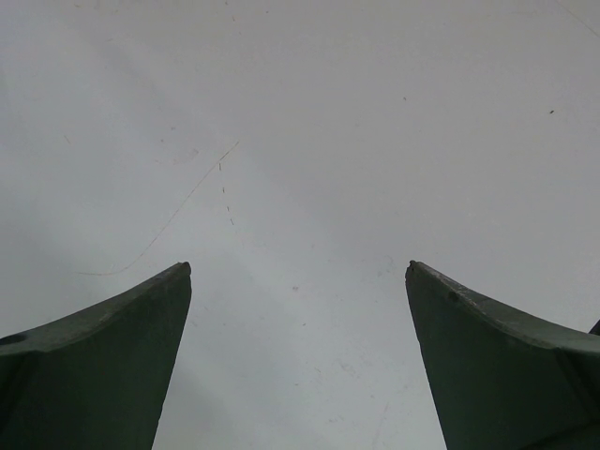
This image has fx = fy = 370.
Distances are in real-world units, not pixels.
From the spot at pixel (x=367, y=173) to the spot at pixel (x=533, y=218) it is 14.2 cm.
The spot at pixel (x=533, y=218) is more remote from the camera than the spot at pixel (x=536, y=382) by 23.1 cm.
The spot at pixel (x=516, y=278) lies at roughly 29.3 cm from the camera.
